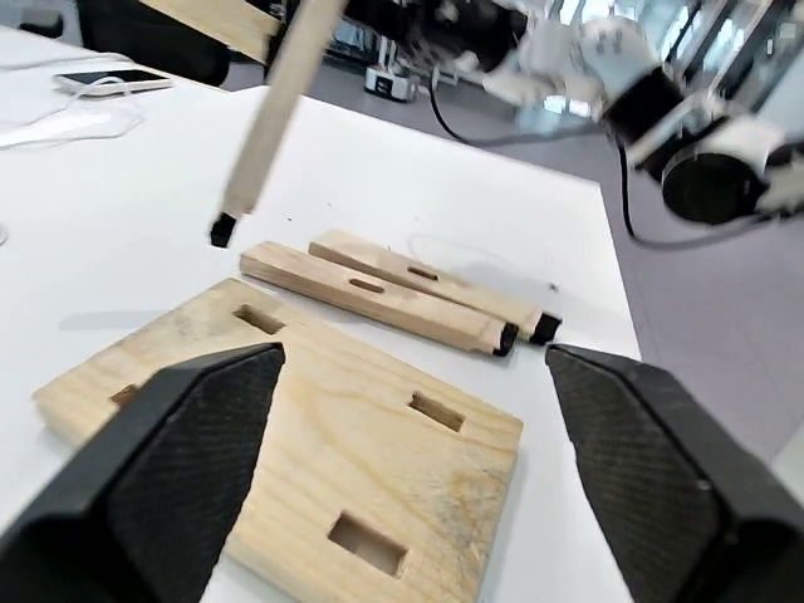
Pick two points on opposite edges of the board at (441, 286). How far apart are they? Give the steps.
Real size ≈ 23.5 cm
Edges: (319, 237), (555, 332)
Size in the image = √((555 − 319)² + (332 − 237)²) = 254 px
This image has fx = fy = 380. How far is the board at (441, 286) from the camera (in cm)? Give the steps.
Distance = focal length × real size / size in the image = 380 × 23.5 / 254 = 35.2 cm
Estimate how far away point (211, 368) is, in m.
0.07
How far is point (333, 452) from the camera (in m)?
0.20
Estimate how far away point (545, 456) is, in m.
0.25
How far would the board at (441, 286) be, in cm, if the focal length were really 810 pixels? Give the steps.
Distance = focal length × real size / size in the image = 810 × 23.5 / 254 = 74.9 cm
